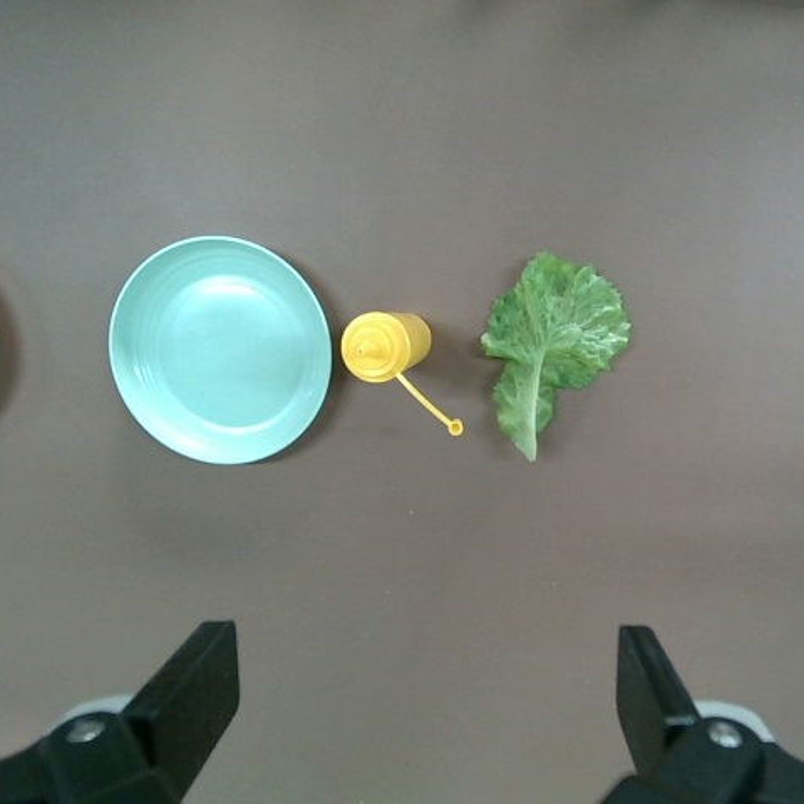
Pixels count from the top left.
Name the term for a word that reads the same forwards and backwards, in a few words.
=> A palindrome
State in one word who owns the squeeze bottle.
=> Unknown
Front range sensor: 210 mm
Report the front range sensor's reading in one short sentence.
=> The front range sensor reads 210 mm.
sideways + vertical offset from gripper axis to the lettuce leaf at (553, 335)
(in mm)
=> right by 80 millimetres, up by 73 millimetres
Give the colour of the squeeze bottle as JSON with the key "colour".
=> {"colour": "yellow"}
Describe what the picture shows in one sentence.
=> A turquoise plate, a yellow squeeze bottle and a green lettuce leaf sit on a brownish-grey surface, with two black gripper fingers at the bottom edge.
